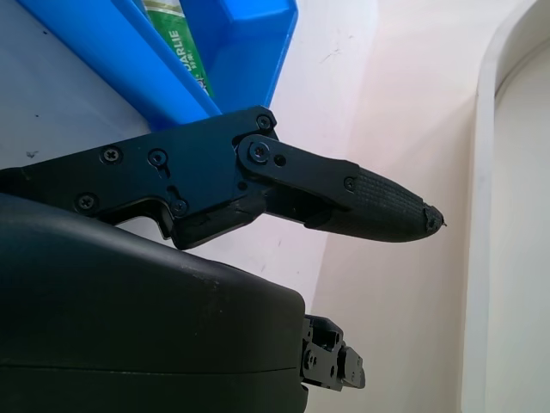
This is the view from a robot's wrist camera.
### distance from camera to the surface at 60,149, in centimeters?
19.3

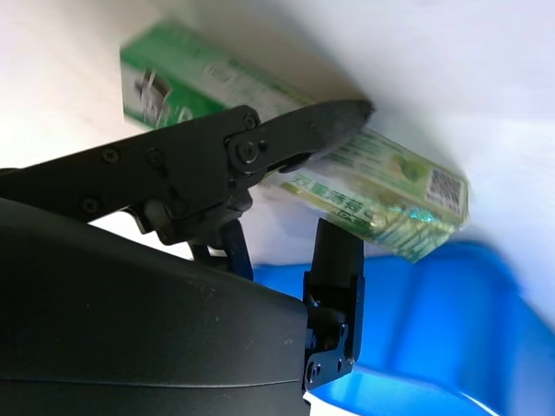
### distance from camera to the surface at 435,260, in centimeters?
19.8

